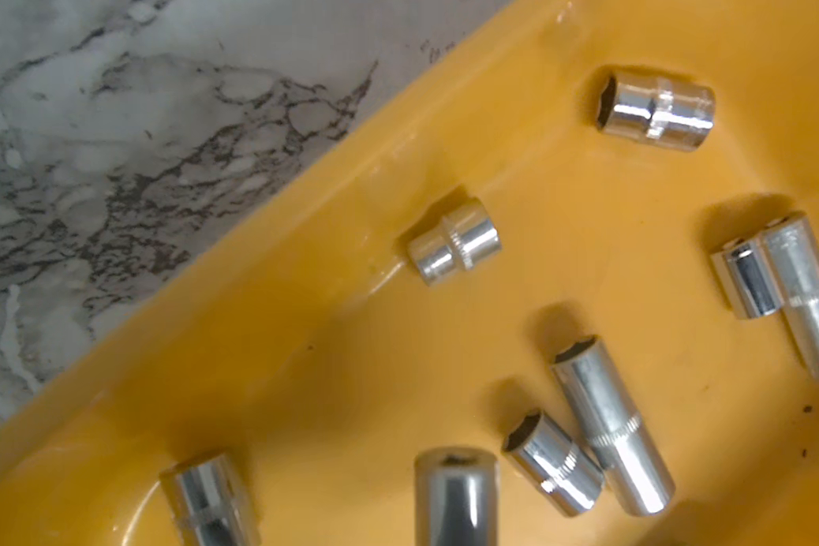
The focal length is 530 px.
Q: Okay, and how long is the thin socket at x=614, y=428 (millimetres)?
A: About 51 millimetres
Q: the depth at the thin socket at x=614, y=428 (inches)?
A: About 5.6 inches
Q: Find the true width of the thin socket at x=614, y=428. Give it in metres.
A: About 0.016 metres
